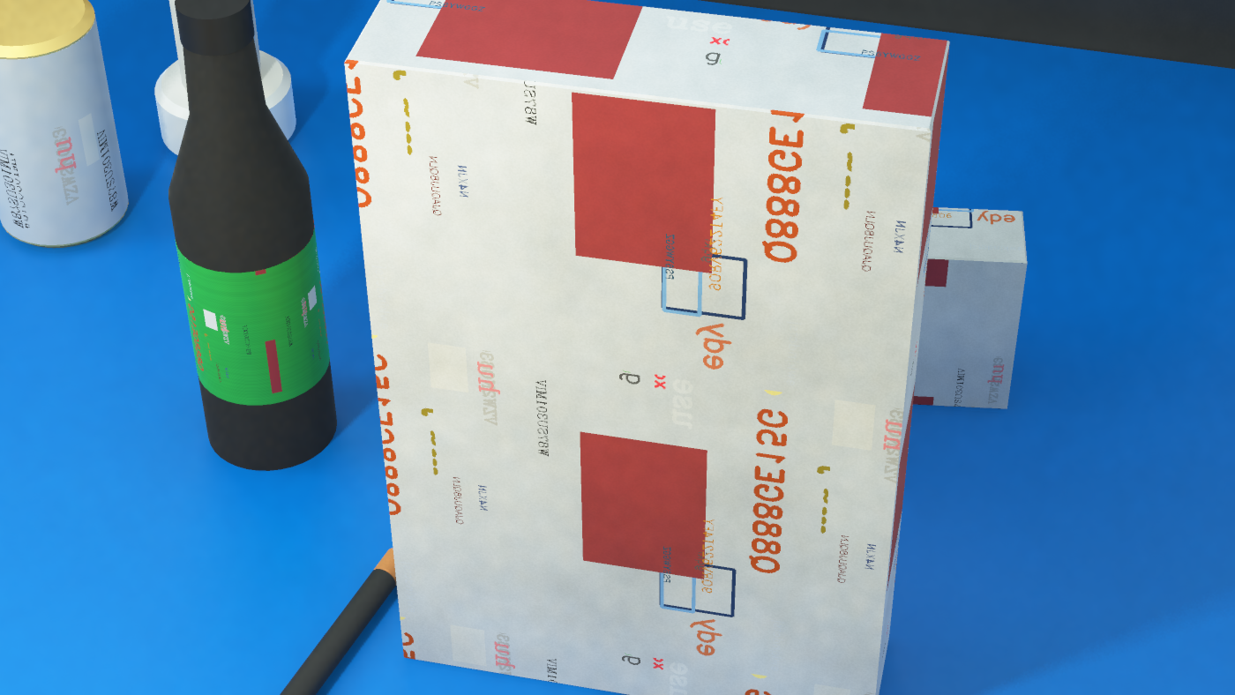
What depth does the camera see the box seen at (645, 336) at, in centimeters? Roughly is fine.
~81 cm
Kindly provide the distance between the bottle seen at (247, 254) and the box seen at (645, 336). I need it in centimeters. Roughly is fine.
~23 cm
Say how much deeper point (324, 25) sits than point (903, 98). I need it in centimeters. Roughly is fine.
~59 cm
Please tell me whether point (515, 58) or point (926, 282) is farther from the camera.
point (926, 282)
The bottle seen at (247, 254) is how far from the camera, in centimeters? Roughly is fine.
~96 cm
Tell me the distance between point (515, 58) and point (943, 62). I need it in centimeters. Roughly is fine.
~14 cm
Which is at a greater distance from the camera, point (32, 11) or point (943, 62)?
point (32, 11)
